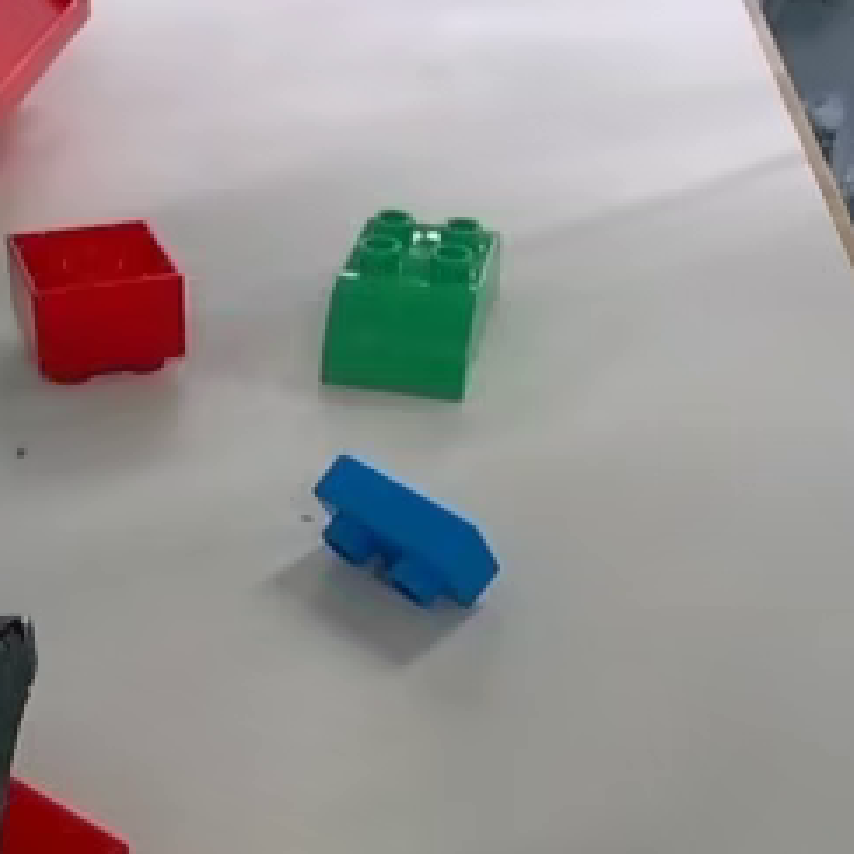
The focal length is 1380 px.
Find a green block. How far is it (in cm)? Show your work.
Pixel: (414, 292)
Opposite edges: (334, 293), (483, 312)
Apparent size = √((483 − 334)² + (312 − 293)²) = 150 px
Physical size ≈ 3.2 cm
Depth = focal length × physical size ÷ apparent size = 1380 × 3.2 ÷ 150 = 29.4 cm
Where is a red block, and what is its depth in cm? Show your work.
Pixel: (96, 285)
Opposite edges: (15, 311), (182, 291)
Apparent size = √((182 − 15)² + (311 − 291)²) = 168 px
Physical size ≈ 3.4 cm
Depth = focal length × physical size ÷ apparent size = 1380 × 3.4 ÷ 168 = 27.9 cm
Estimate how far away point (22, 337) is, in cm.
30.1
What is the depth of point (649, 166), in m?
0.41
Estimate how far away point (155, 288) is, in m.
0.29
